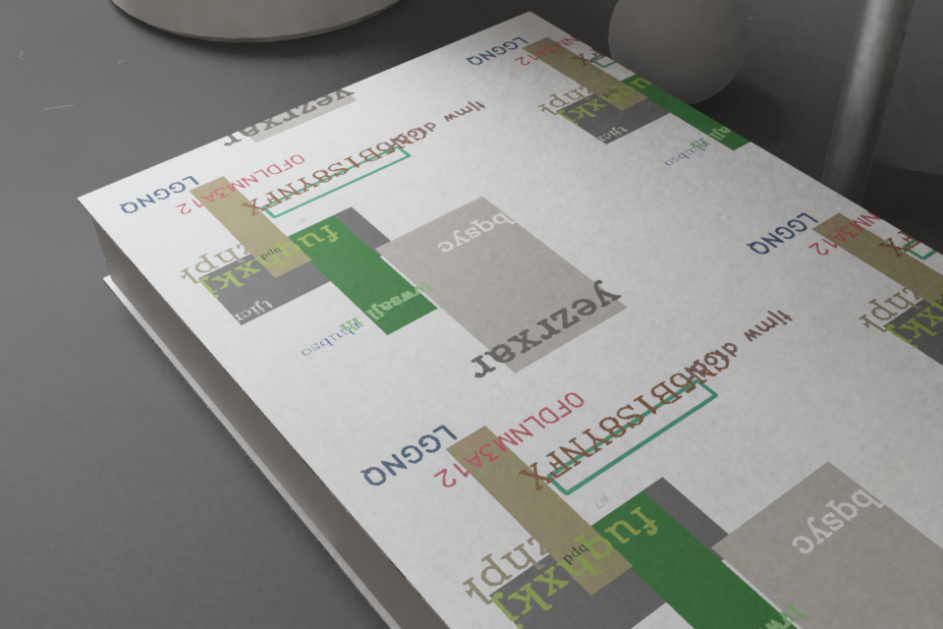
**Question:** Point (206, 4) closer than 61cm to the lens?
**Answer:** Yes

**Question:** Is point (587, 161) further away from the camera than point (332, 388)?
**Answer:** Yes

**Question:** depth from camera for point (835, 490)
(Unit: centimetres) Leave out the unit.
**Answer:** 21.9

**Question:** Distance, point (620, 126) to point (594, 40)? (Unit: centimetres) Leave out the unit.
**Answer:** 9.8

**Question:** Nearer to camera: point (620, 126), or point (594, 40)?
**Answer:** point (620, 126)

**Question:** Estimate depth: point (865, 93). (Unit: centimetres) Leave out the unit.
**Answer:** 29.3

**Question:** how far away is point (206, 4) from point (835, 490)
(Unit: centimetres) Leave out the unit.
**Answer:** 26.9

